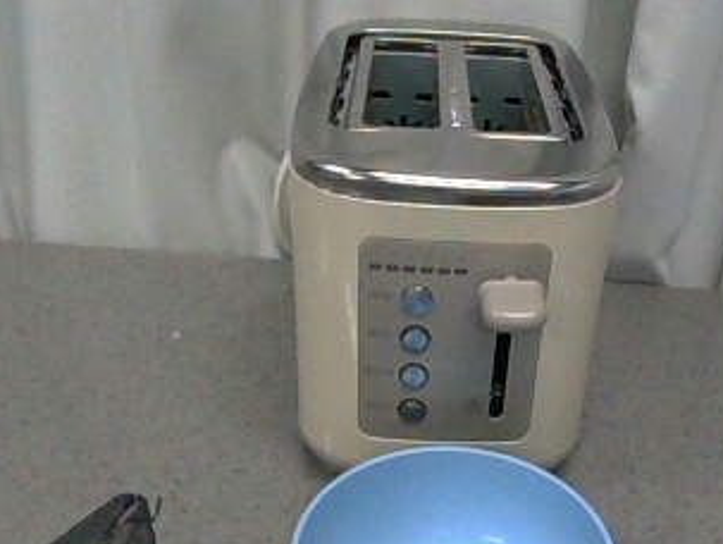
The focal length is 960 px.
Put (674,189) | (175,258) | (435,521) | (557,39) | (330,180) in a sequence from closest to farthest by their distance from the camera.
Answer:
(330,180) < (435,521) < (557,39) < (674,189) < (175,258)

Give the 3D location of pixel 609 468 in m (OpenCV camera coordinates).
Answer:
(0.137, 0.108, 0.509)

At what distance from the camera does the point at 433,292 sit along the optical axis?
42.1 centimetres

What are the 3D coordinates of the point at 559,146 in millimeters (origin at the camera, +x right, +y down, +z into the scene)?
(89, -56, 425)

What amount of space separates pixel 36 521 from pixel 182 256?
28.7cm

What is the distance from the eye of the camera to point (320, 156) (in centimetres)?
41.6

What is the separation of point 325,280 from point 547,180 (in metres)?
0.107

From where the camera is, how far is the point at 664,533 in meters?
0.464

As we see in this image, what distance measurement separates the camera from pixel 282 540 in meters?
0.463

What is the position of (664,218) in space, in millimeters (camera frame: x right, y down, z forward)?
(210, -37, 650)

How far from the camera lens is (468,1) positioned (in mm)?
611

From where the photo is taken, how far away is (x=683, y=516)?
1.555ft

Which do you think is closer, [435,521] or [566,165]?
[566,165]

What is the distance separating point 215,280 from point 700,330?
13.59 inches

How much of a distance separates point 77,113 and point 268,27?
148mm

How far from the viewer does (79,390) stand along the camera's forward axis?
1.893 feet

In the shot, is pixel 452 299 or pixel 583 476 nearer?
pixel 452 299

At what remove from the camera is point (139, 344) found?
0.619 metres

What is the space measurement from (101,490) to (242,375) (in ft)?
0.395

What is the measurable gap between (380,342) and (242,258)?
0.309 metres

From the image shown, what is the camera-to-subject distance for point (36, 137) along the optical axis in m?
0.700

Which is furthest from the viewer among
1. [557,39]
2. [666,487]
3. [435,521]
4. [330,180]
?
[557,39]

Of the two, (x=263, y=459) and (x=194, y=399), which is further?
(x=194, y=399)
